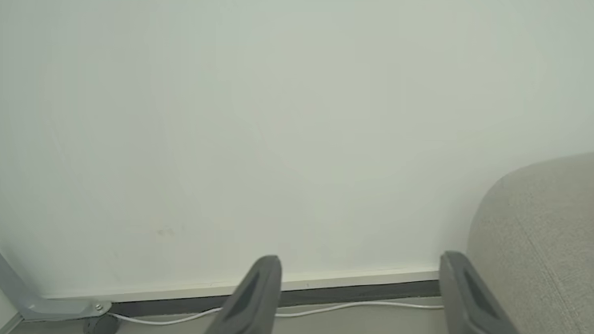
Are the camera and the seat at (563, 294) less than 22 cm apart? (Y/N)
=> N
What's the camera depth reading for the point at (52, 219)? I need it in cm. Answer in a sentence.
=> The camera is separated from the point at (52, 219) by 88.6 cm.
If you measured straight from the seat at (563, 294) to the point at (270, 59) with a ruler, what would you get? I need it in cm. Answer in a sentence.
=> The segment joining the seat at (563, 294) and the point at (270, 59) has a length of 53.4 cm.
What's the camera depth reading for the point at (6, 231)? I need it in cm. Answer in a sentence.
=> Relative to the camera, the point at (6, 231) sits at a depth of 92.2 cm.
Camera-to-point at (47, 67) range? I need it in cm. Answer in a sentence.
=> The point at (47, 67) appears at a camera distance of 74.2 cm.
